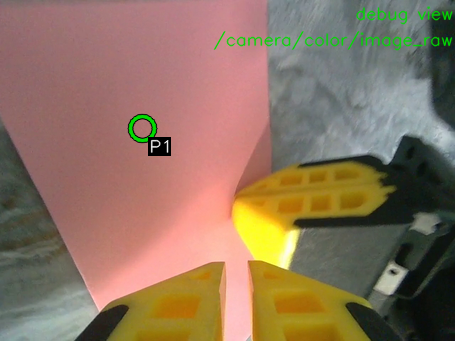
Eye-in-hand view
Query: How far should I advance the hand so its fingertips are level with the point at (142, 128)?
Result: 0.7 inches
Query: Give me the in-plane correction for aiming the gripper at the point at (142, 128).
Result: left: 1.2 inches, up: 1.8 inches
